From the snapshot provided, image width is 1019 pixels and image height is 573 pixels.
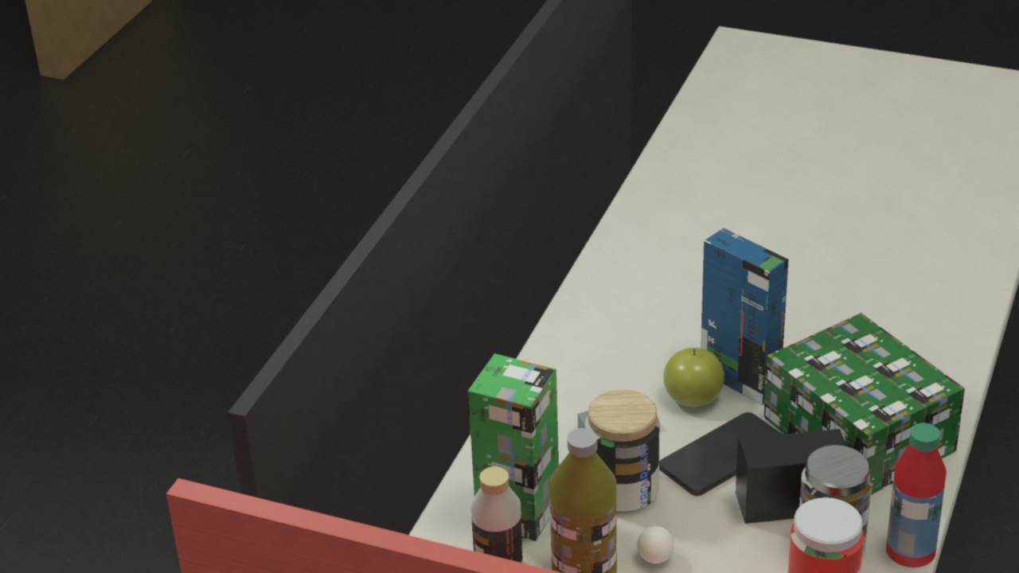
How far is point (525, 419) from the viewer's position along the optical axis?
1999mm

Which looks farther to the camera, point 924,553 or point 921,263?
point 921,263

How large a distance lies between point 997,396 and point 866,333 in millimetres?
1409

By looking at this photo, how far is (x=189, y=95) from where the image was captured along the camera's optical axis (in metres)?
4.54

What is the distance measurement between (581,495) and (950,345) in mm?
644

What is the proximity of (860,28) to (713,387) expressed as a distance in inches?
104.05

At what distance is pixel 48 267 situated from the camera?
398.7cm

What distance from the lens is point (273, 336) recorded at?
3766 mm

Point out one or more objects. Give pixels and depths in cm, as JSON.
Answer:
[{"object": "box", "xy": [743, 309], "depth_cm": 222.0}, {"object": "jar", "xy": [825, 538], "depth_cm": 189.6}]

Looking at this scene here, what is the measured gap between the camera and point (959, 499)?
3.32m

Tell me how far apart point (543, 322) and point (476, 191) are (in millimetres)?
238

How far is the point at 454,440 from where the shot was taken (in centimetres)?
266.7

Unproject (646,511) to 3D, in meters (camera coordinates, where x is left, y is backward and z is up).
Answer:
(-0.153, -2.132, -0.251)

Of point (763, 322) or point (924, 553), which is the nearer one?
point (924, 553)

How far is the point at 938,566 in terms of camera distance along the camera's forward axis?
318.7 centimetres

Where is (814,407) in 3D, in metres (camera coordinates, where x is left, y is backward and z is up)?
(-0.343, -2.153, -0.136)

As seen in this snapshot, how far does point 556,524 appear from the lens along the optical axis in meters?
1.97

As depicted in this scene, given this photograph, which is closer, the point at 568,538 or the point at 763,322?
the point at 568,538
